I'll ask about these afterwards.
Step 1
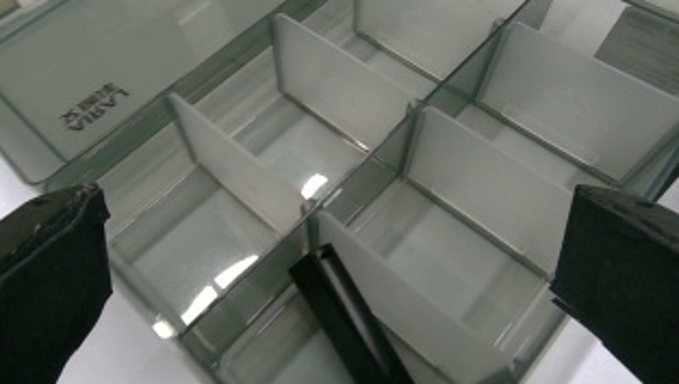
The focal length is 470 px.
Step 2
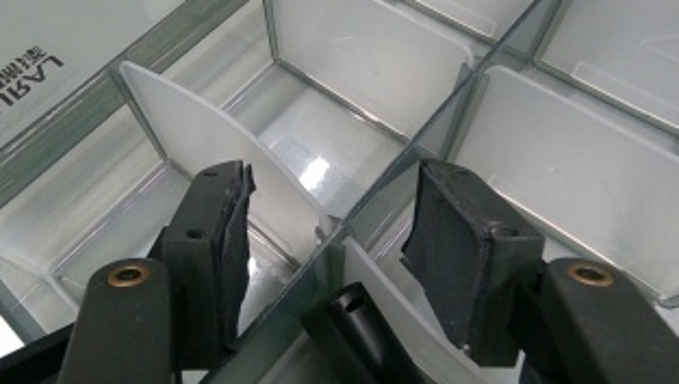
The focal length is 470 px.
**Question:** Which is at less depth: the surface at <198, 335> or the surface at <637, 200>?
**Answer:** The surface at <198, 335>.

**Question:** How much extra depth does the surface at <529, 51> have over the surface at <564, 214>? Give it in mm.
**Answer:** 21 millimetres.

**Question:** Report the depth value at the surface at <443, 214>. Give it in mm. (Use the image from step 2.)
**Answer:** 80 millimetres.

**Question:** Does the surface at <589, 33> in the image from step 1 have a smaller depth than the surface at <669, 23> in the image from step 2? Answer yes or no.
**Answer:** No.

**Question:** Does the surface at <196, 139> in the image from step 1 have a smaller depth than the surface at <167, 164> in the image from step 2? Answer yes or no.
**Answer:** No.

